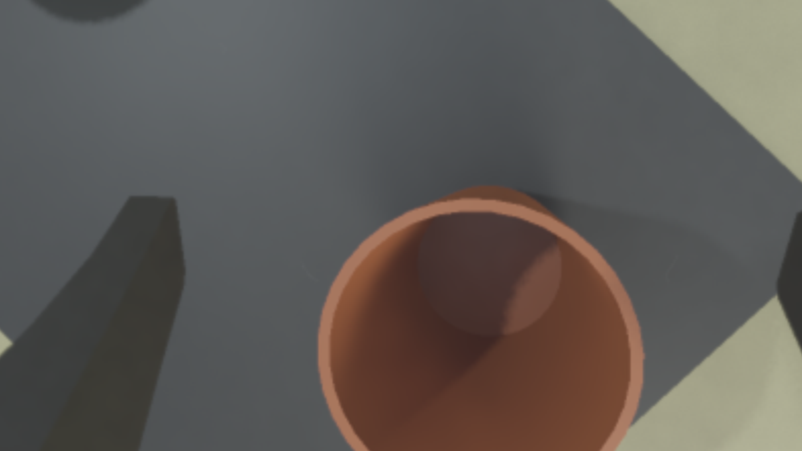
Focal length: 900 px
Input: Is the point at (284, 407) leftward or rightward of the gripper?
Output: left
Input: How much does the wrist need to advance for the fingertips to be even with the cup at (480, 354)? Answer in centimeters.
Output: about 14.5 cm
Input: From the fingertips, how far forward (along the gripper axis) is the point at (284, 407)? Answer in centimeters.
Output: about 15.7 cm
